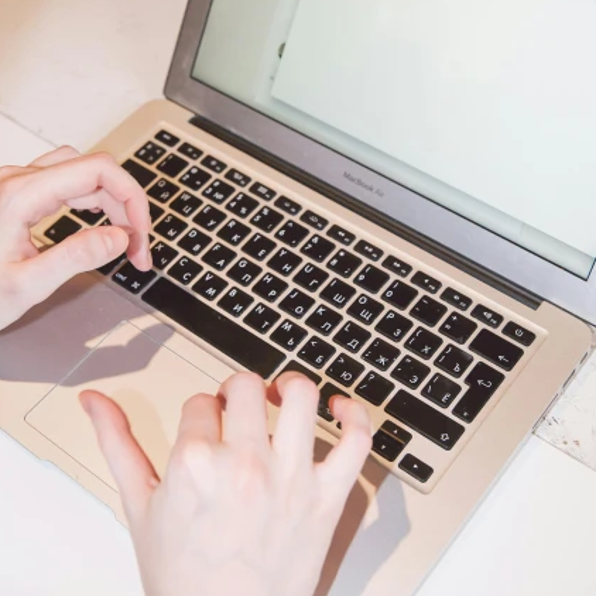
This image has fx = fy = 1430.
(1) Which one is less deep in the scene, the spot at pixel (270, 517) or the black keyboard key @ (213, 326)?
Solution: the spot at pixel (270, 517)
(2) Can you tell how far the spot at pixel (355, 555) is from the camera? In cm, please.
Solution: 74 cm
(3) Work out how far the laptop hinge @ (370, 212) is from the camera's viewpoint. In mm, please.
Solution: 879 mm
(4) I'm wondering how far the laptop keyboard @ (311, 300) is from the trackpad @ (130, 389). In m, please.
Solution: 0.11 m
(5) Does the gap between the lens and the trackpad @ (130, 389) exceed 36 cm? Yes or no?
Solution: yes
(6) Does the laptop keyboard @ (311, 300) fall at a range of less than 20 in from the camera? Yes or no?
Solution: no
